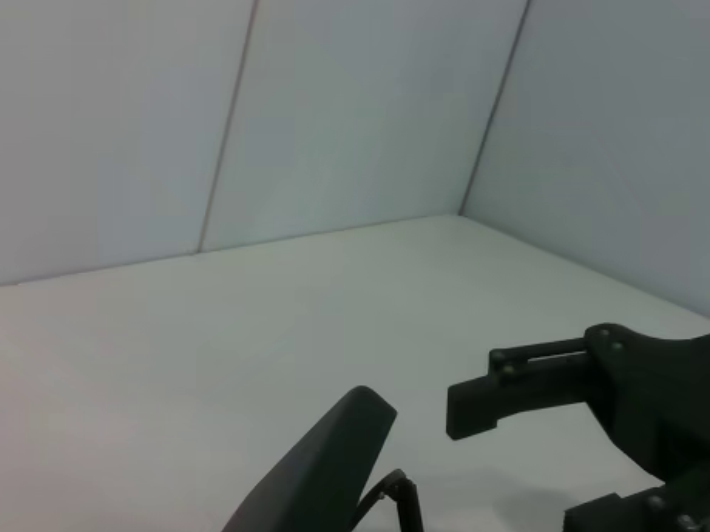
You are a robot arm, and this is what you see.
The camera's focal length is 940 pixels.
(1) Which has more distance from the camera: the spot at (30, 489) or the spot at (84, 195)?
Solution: The more distant is the spot at (84, 195).
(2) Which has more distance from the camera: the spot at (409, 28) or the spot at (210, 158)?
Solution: The more distant is the spot at (409, 28).
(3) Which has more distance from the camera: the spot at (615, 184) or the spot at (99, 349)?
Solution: The more distant is the spot at (615, 184).
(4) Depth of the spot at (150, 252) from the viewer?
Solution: 22.3 inches or so.
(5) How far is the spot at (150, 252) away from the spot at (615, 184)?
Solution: Looks like 18.3 inches.
